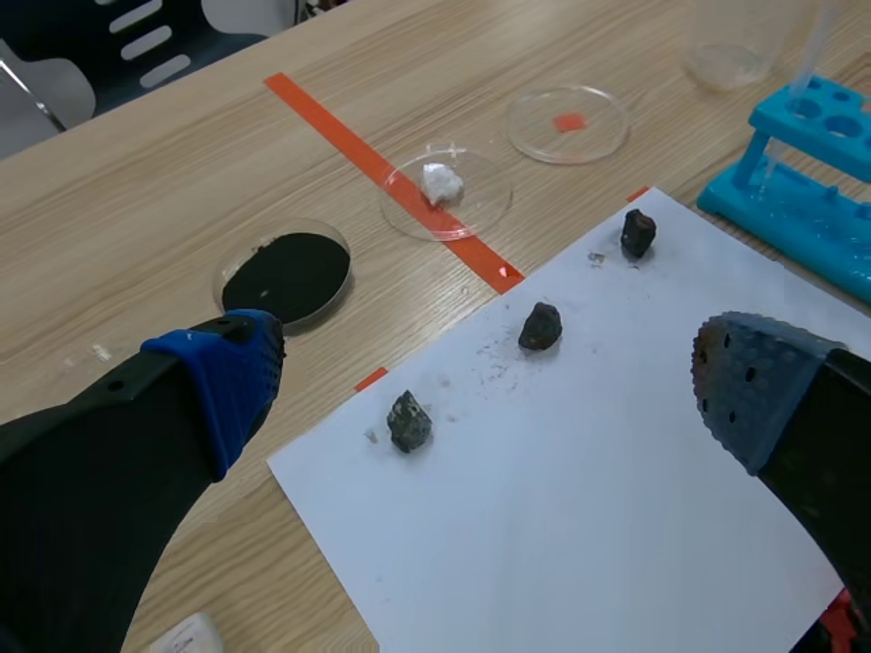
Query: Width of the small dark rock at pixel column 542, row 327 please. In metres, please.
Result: Roughly 0.020 m.
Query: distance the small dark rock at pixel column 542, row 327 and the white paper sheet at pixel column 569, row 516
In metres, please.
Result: Best guess: 0.098 m.
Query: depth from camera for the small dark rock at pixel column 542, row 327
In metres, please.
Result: 0.289 m, roughly.
